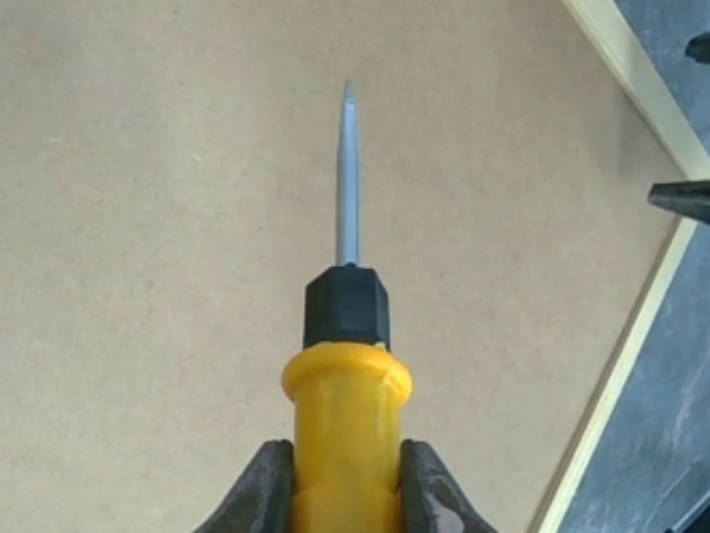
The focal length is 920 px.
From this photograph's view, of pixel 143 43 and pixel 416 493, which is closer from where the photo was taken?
pixel 416 493

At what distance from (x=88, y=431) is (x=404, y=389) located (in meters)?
0.125

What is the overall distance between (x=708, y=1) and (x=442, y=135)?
18.4 cm

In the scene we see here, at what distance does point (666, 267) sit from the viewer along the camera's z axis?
17.31 inches

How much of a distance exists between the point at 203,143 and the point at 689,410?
1.191 feet

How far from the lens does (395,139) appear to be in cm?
28.9

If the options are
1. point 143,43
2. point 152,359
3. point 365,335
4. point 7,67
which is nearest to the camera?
point 365,335

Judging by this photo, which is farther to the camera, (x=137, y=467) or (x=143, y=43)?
(x=137, y=467)

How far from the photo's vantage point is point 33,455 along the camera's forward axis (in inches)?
8.82

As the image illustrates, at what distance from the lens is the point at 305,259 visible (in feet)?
0.894

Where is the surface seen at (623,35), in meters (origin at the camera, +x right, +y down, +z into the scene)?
(0.106, -0.091, 0.371)

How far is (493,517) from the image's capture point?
1.258ft

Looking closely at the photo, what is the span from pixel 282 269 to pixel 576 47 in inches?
6.17

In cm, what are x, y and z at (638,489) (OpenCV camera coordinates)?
(15.1, 11.9, 48.3)

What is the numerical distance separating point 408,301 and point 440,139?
0.054 meters

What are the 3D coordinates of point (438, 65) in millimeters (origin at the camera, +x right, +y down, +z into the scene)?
(26, -63, 295)

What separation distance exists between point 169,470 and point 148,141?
0.091 meters

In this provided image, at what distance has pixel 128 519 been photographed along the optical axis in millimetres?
248

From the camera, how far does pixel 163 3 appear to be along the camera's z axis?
0.734 ft

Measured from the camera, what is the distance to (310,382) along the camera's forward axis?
0.437 feet

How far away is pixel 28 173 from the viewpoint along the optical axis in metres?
0.209

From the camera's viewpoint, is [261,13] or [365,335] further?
[261,13]

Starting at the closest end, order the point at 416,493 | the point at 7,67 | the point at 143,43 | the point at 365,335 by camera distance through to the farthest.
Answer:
1. the point at 416,493
2. the point at 365,335
3. the point at 7,67
4. the point at 143,43
